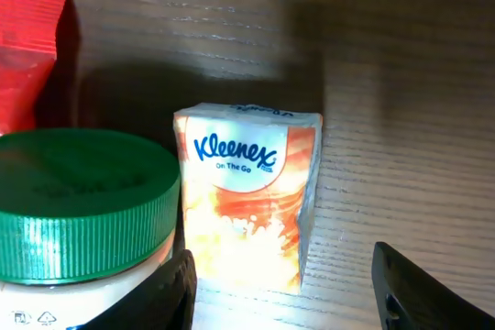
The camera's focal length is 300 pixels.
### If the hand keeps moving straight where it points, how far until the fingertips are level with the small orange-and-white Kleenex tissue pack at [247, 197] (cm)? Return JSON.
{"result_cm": 2.0}

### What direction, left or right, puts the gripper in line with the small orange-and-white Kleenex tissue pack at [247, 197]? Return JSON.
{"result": "left"}

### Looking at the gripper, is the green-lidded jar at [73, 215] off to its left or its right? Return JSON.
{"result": "left"}

